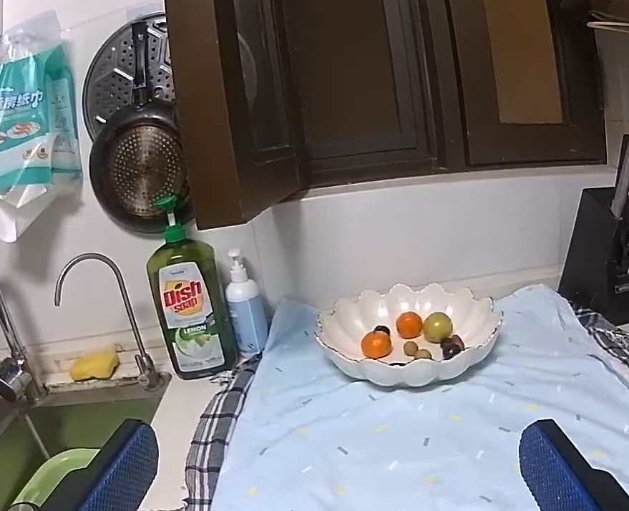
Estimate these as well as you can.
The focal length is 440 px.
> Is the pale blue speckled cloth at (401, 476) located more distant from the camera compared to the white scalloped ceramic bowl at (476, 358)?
no
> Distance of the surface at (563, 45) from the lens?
753 millimeters
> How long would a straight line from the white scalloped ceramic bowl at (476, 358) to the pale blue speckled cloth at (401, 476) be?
208 millimeters
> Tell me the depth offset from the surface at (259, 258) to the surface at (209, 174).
-311 millimeters
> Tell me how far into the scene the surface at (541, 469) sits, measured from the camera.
88 millimeters
